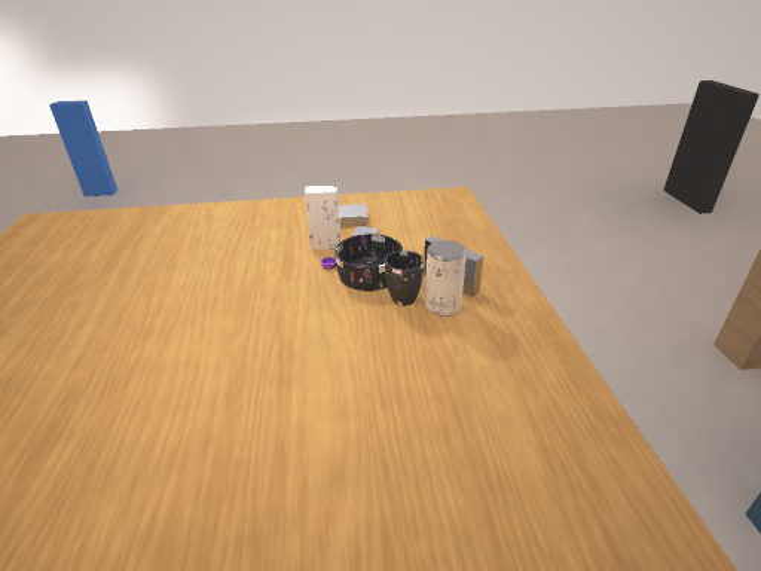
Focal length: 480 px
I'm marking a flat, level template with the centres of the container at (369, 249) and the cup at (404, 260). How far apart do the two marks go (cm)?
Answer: About 11 centimeters
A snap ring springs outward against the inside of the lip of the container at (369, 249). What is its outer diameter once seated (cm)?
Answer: About 13 centimeters
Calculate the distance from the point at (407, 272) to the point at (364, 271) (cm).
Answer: About 10 centimeters
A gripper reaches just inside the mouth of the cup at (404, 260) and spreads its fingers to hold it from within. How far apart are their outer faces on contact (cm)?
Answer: About 6 centimeters
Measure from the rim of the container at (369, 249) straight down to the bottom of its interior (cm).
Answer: About 5 centimeters
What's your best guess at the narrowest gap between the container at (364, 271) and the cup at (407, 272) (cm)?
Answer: About 1 centimeter
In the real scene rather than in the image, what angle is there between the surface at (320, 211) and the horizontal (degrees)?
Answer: About 90 degrees
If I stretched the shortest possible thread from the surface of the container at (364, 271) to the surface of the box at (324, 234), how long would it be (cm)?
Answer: About 6 centimeters
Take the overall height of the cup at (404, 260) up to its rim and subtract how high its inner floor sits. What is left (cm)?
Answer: About 8 centimeters
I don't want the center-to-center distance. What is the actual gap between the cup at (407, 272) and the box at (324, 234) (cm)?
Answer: About 20 centimeters
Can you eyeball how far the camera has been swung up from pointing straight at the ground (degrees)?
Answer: About 56 degrees
